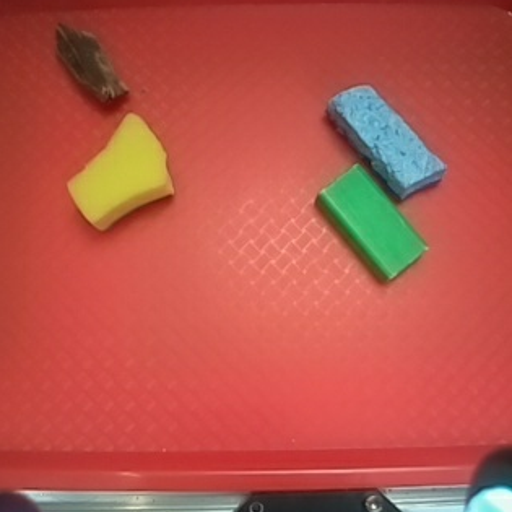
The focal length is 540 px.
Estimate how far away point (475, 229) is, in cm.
30.7
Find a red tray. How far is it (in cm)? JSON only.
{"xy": [249, 386], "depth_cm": 29.4}
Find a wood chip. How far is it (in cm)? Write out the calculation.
Location: (93, 64)
Opposite edges: (69, 74), (104, 53)
Span in pixels = √((104 - 69)² + (74 - 53)²) = 41 px
True span ≈ 2.4 cm
Distance = focal length × true span / span in pixels = 540 × 2.4 / 41 = 31.6 cm
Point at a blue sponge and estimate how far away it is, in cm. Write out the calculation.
Location: (386, 138)
Opposite edges: (344, 91), (425, 187)
Span in pixels = √((425 - 344)² + (187 - 91)²) = 126 px
True span ≈ 7.0 cm
Distance = focal length × true span / span in pixels = 540 × 7.0 / 126 = 30.0 cm
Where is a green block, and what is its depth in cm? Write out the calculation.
Location: (373, 221)
Opposite edges: (336, 181), (407, 267)
Span in pixels = √((407 - 336)² + (267 - 181)²) = 112 px
True span ≈ 6.2 cm
Distance = focal length × true span / span in pixels = 540 × 6.2 / 112 = 29.9 cm
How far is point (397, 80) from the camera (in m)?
0.318
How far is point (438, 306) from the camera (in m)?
0.301
